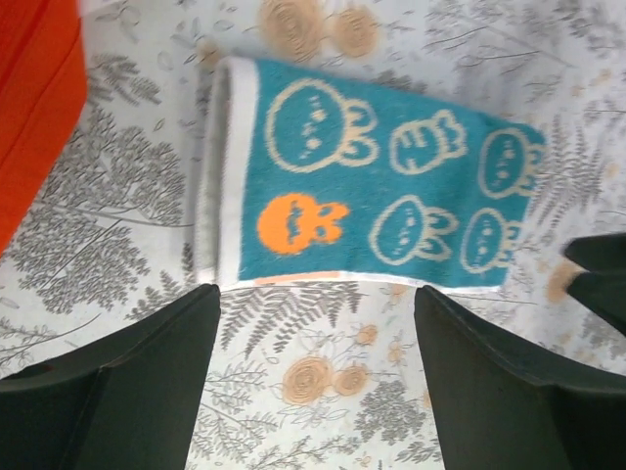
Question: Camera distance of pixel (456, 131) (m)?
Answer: approx. 0.27 metres

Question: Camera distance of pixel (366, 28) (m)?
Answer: approx. 0.26 metres

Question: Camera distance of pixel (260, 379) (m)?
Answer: approx. 0.29 metres

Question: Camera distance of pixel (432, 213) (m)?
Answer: approx. 0.29 metres

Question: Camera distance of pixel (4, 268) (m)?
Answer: approx. 0.21 metres

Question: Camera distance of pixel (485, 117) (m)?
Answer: approx. 0.28 metres

